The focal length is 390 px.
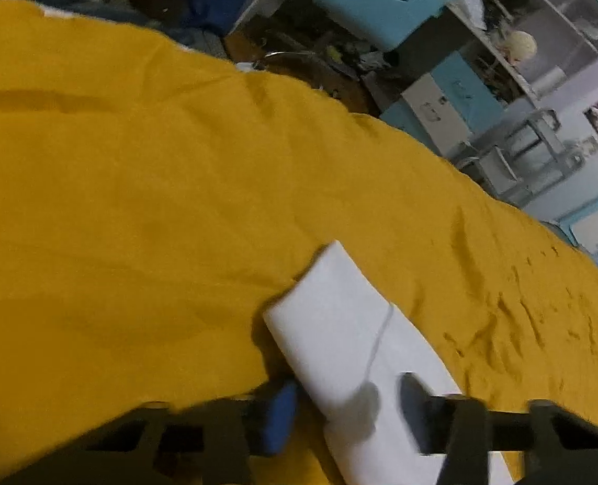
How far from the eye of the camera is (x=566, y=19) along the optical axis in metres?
1.48

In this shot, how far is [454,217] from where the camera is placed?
0.36 metres

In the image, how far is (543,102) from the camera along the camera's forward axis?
4.816 feet

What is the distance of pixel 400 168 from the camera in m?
0.31

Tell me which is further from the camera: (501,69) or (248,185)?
(501,69)

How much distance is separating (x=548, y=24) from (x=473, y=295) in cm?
218.7

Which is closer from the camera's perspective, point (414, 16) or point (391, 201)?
point (391, 201)

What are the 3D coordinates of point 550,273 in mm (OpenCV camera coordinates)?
(505, 52, 669)

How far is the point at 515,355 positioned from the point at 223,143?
0.38m

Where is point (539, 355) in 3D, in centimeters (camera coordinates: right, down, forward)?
(33.1, 15.1, 44.9)

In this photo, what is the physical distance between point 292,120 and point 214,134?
0.06 metres

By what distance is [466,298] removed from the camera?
1.073 ft

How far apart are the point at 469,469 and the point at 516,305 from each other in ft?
1.51

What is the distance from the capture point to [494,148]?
1.52 meters

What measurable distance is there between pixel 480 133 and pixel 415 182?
1453mm

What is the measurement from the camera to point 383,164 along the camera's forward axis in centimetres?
29.6

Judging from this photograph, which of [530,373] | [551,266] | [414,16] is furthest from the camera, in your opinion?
[414,16]

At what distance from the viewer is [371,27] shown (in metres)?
1.45

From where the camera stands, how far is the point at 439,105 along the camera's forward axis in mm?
1678

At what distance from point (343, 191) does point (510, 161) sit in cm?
160.3

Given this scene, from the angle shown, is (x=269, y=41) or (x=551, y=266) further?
(x=269, y=41)

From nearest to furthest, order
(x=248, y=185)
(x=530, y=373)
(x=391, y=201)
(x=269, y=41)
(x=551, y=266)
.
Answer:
(x=248, y=185) → (x=391, y=201) → (x=530, y=373) → (x=551, y=266) → (x=269, y=41)

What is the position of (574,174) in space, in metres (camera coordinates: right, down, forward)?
(1.386, -0.393, 1.621)
